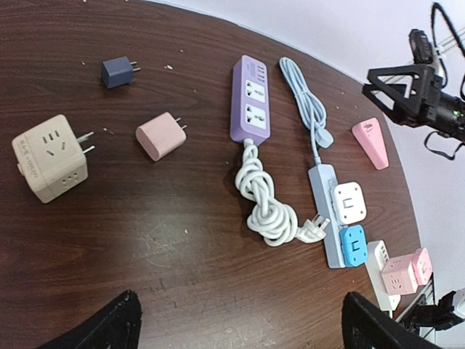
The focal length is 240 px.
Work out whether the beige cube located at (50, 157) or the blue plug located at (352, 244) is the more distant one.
Probably the blue plug.

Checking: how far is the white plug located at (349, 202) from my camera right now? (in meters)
Close to 0.365 m.

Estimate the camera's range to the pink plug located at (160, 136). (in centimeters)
Estimated at 25.9 cm.

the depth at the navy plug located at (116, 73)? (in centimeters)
25.1 cm or so.

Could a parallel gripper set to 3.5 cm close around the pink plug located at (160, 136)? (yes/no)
No

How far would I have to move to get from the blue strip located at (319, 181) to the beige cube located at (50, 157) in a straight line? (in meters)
Estimated: 0.365 m.

